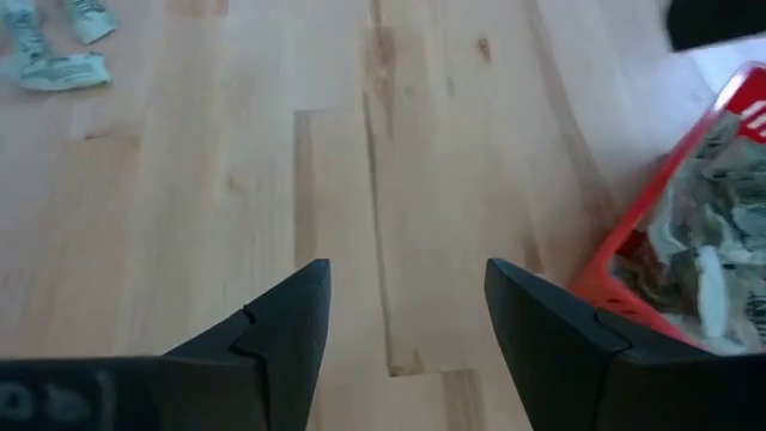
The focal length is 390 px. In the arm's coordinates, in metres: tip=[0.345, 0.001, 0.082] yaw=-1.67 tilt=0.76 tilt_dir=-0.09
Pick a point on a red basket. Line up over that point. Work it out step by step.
Red basket: pixel (596, 286)
Spot straight below the gripper: (403, 323)
Offset right in the image: about 0.080 m
Offset up in the image: about 0.009 m
Image right, in the arm's axes = (cos(yaw), sin(yaw)) = (cos(-1.67), sin(-1.67)) = (-0.099, -0.995)
Image up, in the arm's axes = (-sin(yaw), cos(yaw)) = (0.995, -0.099)
Move = offset right * image right + offset up * image up = 0.080 * (-0.099, -0.995) + 0.009 * (0.995, -0.099) = (0.001, -0.080) m
Goal = tip + move = (0.345, 0.001) + (0.001, -0.080) = (0.346, -0.079) m
Length of the move = sqrt(0.001^2 + (-0.080)^2) = 0.080 m
Lined up before moving (within 0.02 m)? 0.080 >= 0.02, so no
